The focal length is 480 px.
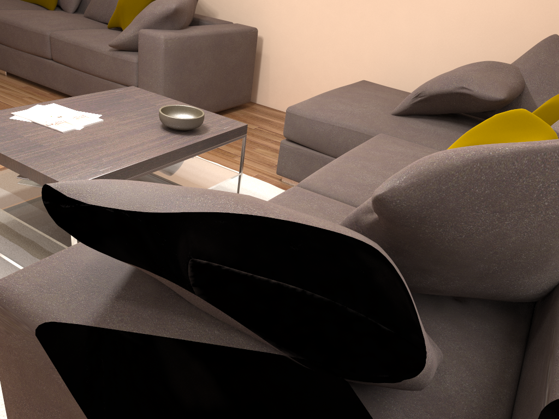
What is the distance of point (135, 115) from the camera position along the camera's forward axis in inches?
97.3

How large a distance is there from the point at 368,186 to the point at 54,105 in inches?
63.4

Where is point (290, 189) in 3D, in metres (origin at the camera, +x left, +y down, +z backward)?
(-0.05, -0.08, -1.98)

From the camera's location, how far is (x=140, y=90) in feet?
9.45

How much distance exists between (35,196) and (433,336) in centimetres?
183

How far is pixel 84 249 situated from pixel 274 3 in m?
3.98

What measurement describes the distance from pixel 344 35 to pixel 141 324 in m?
3.87

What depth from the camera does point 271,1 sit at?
4.50 m

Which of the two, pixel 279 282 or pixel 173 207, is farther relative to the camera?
pixel 279 282

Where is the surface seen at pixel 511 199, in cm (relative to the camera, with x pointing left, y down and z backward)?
(-45, -2, -95)

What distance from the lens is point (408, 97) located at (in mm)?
2969

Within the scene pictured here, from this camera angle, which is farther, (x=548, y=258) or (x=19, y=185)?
(x=19, y=185)

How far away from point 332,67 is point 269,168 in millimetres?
1442

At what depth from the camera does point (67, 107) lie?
8.02ft

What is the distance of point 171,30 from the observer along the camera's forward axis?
3673 mm

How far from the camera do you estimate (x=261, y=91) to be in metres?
4.89

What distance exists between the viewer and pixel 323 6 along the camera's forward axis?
4.25 m

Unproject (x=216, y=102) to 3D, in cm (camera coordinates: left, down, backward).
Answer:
(55, -95, -427)

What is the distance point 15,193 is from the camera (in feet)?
7.22

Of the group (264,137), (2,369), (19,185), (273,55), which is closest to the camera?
(2,369)

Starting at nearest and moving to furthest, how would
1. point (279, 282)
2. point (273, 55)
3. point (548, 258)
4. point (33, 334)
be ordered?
point (33, 334)
point (548, 258)
point (279, 282)
point (273, 55)

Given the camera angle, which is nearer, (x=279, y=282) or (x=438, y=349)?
(x=438, y=349)

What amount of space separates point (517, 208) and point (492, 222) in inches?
2.1
